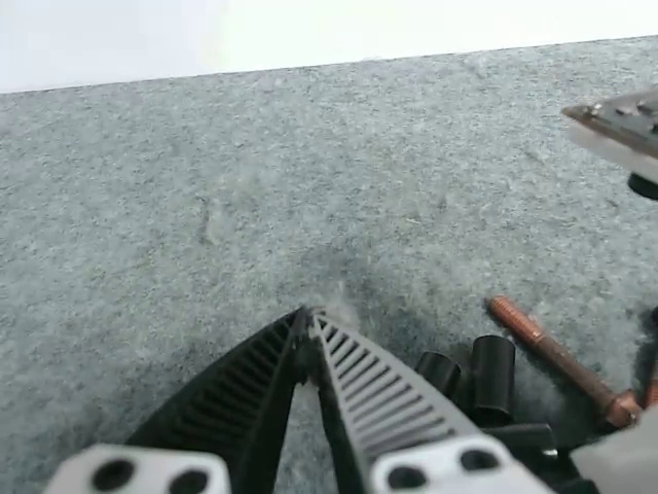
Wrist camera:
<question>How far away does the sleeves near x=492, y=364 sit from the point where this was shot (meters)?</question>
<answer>0.194 m.</answer>
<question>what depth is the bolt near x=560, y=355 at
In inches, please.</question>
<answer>I'd say 7.9 in.</answer>
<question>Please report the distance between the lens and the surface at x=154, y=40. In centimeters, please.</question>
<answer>Maybe 41.9 cm.</answer>
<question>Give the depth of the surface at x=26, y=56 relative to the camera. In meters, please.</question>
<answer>It's 0.429 m away.</answer>
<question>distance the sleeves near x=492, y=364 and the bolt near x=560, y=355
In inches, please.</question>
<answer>It comes to 1.3 in.</answer>
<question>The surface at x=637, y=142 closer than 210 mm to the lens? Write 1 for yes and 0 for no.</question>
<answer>1</answer>
